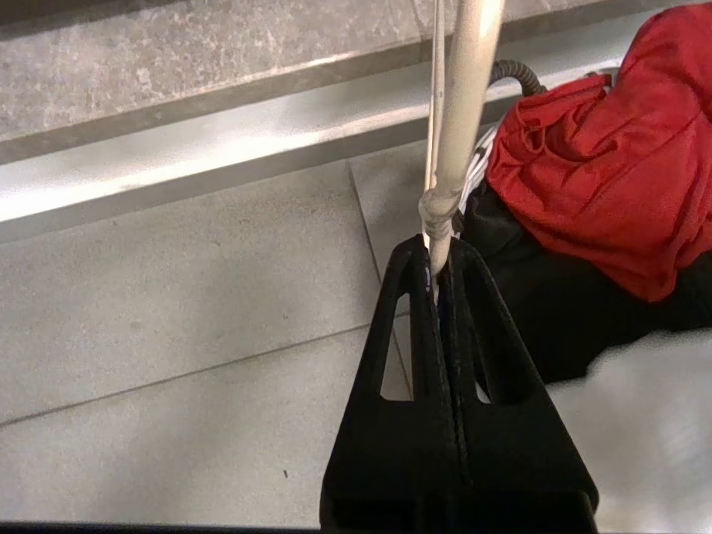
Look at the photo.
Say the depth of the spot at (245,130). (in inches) Approximately 24.1 inches.
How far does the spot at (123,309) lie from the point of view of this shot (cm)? Approximately 71.6 centimetres.
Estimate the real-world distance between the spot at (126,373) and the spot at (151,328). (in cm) Approximately 6.9 centimetres.
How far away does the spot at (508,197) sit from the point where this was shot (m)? Approximately 0.391 metres.
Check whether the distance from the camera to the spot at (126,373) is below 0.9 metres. Yes.
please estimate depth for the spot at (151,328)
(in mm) Approximately 711 millimetres.
